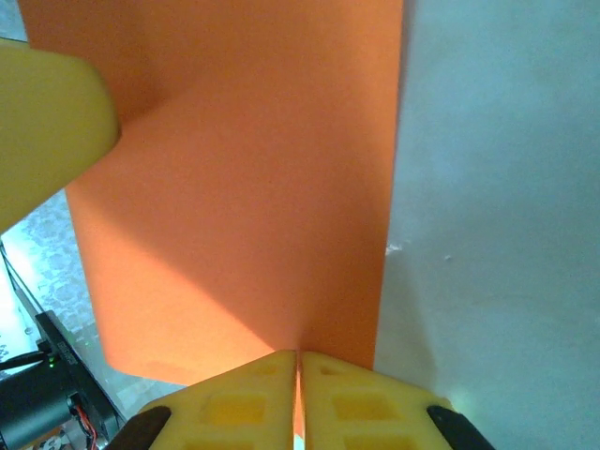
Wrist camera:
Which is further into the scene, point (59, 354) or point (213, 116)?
Point (59, 354).
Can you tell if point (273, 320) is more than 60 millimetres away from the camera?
Yes.
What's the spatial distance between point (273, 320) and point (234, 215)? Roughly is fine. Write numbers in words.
Twenty-seven millimetres.
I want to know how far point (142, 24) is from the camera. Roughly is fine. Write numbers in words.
Eighty-two millimetres.
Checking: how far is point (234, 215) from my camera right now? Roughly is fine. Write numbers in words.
Eighty-seven millimetres.
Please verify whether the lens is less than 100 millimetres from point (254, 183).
Yes.
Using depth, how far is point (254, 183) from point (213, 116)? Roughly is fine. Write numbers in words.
Seventeen millimetres.
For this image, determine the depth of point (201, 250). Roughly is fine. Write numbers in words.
Ninety-nine millimetres.
